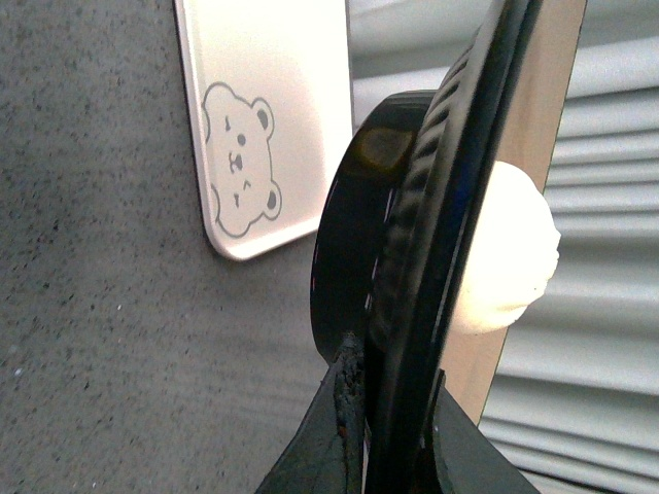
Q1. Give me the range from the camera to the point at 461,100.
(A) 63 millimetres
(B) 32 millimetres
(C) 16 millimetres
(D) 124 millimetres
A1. A

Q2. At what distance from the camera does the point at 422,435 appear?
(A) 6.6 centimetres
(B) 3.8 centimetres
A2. A

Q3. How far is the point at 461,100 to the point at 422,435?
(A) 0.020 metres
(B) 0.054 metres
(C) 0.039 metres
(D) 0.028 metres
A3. B

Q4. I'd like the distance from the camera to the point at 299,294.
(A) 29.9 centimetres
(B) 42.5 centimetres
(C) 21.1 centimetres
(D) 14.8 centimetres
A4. B

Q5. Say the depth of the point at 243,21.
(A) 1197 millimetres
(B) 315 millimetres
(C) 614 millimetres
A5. B

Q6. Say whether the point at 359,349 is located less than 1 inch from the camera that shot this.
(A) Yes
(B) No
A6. B

